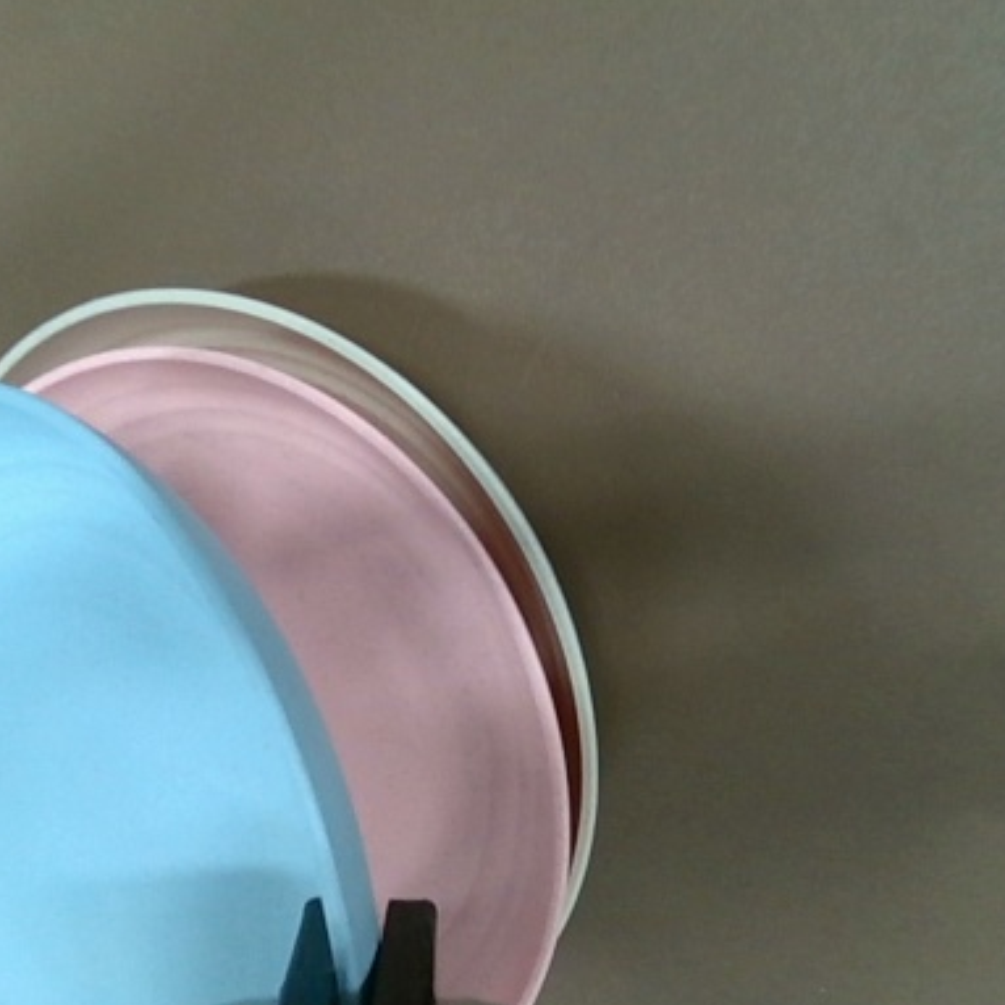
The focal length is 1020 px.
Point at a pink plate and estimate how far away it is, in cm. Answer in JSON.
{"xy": [392, 607], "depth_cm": 21.7}
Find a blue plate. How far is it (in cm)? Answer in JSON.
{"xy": [43, 785], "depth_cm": 21.6}
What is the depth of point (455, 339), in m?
0.213
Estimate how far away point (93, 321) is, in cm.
24.5
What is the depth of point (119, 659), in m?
0.199
